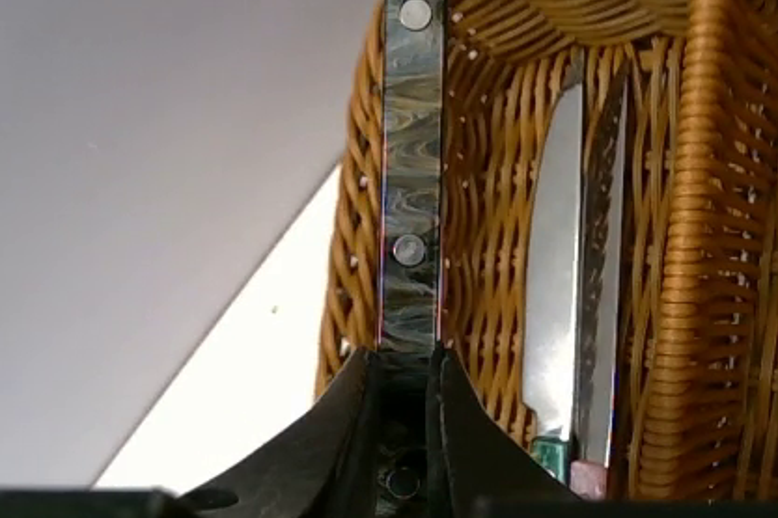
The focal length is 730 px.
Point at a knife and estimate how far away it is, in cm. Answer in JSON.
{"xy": [575, 243], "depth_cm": 22.4}
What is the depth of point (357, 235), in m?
0.217
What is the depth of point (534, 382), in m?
0.229
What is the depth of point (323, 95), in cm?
27.9
